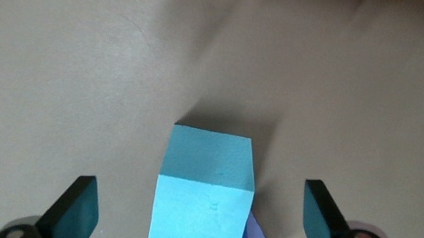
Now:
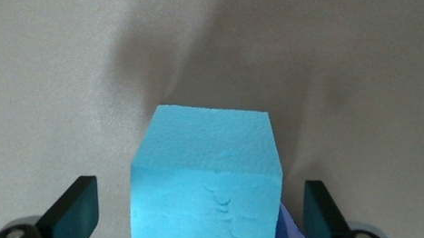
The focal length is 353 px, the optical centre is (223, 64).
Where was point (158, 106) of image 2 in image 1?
[173, 126]
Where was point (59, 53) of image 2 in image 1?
[103, 81]
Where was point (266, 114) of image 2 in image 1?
[250, 140]
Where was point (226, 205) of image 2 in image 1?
[216, 209]
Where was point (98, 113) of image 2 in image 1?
[126, 126]
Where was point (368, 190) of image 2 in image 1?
hidden
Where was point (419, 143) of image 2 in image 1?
[358, 173]
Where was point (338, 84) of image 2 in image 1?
[304, 125]
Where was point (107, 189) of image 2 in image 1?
[125, 180]
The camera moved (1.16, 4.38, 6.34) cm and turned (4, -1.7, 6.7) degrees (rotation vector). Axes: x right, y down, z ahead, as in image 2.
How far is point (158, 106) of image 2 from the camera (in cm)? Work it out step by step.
Same point in image 1: (173, 126)
Lens distortion: small
Corrected for the turn = (173, 126) rotated by (-4, 1.7, -6.7) degrees = (192, 156)
Parallax in y = 156 - 106 = 50 px
Pixels from centre = 156 - 64 = 92 px
Depth = (focal length * move down - pixels from centre * move ahead) / parallax = (353 * 4.38 - 92 * 6.34) / 50 = (1546.14 - 583.28) / 50 = 962.86 / 50 = 19.3 cm
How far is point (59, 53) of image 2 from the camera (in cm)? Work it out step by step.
Same point in image 1: (103, 81)
Lens distortion: small
Corrected for the turn = (103, 81) rotated by (-4, 1.7, -6.7) degrees = (118, 119)
Parallax in y = 119 - 53 = 66 px
Pixels from centre = 119 - 64 = 55 px
Depth = (focal length * move down - pixels from centre * move ahead) / parallax = (353 * 4.38 - 55 * 6.34) / 66 = (1546.14 - 348.7) / 66 = 1197.44 / 66 = 18.1 cm
